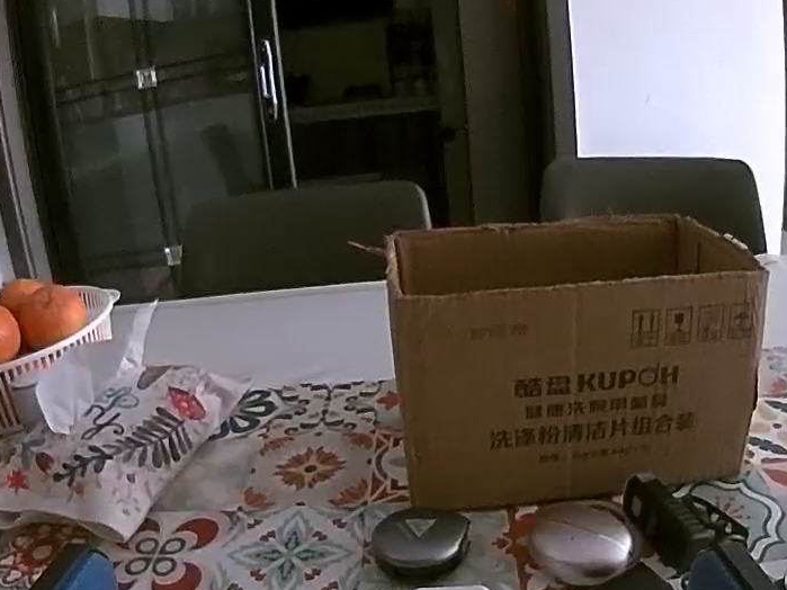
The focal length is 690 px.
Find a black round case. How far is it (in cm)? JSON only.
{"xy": [422, 542], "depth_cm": 37.9}
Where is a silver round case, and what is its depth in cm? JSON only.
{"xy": [586, 542], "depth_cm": 36.2}
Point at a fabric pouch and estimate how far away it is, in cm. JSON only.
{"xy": [130, 455], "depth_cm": 44.8}
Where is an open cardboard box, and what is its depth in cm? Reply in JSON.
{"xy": [580, 365], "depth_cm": 39.2}
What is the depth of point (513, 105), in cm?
177.3
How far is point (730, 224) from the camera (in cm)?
100.6
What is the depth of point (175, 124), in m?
1.710
